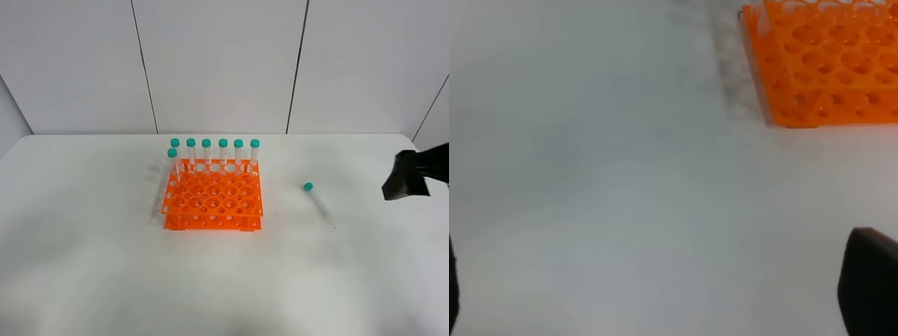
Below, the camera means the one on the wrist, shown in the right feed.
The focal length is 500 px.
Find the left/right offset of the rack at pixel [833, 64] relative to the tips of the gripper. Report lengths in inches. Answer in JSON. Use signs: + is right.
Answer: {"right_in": 6.4}
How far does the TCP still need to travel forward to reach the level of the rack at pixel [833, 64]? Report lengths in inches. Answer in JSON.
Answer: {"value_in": 12.3}
